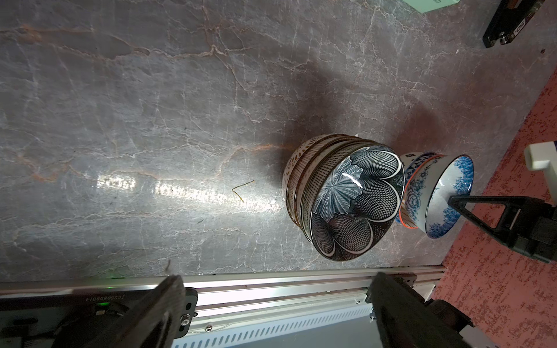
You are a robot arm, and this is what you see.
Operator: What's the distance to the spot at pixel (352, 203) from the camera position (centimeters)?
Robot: approx. 23.3 cm
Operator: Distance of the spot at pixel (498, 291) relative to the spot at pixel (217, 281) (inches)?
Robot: approx. 32.1 in
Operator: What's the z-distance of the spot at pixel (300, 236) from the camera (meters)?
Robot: approx. 0.317 m
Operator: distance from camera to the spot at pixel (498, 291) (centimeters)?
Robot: approx. 57.3 cm
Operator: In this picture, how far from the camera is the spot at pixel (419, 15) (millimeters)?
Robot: approx. 275 mm
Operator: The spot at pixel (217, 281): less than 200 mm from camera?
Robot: no
